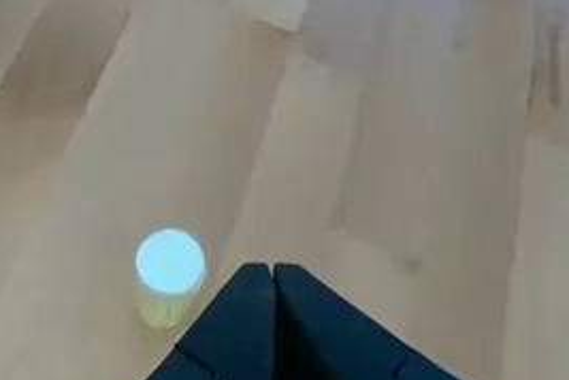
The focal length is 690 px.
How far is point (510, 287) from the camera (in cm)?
34.6
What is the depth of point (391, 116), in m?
0.386
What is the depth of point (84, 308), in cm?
31.6
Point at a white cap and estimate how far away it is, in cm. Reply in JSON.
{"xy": [169, 259], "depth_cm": 26.5}
